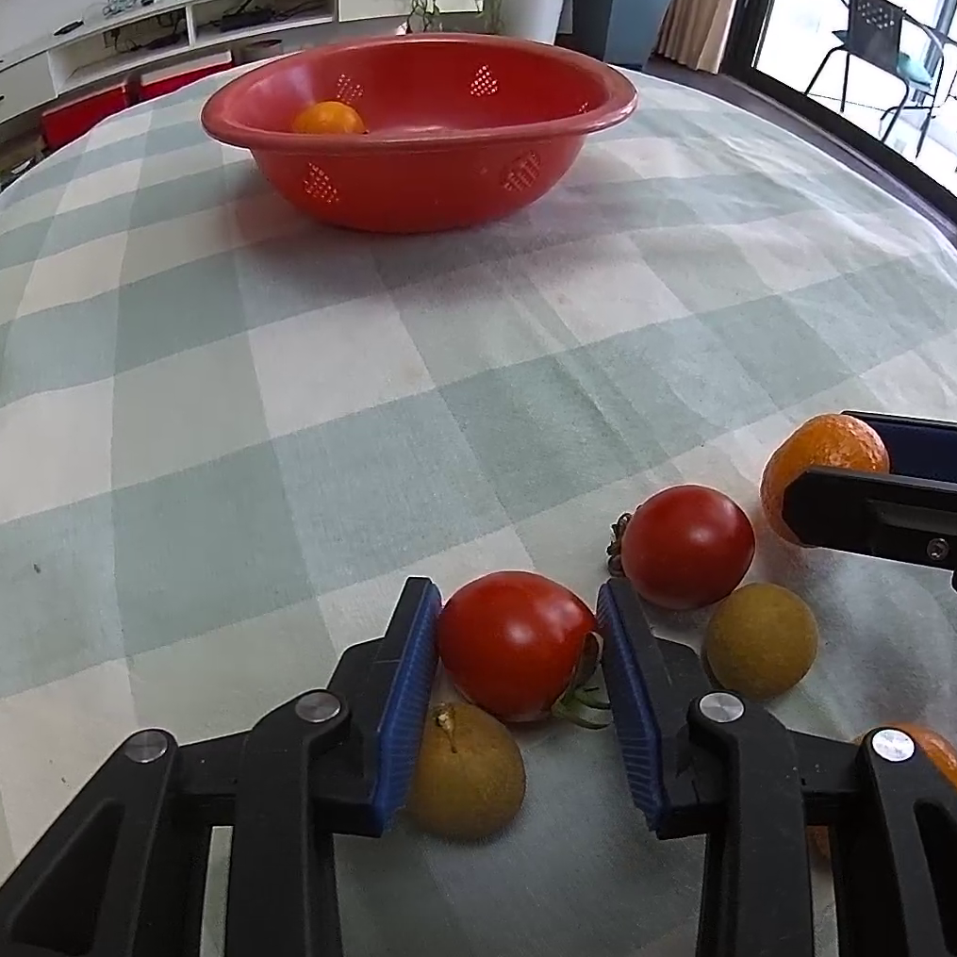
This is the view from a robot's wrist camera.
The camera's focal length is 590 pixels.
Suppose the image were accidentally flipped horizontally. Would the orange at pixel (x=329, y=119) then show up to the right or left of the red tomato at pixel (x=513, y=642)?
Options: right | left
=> right
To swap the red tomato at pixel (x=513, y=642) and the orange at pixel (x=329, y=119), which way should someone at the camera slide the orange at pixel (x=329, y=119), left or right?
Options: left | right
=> right
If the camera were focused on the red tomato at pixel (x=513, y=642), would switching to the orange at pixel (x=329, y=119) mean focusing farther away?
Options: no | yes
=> yes
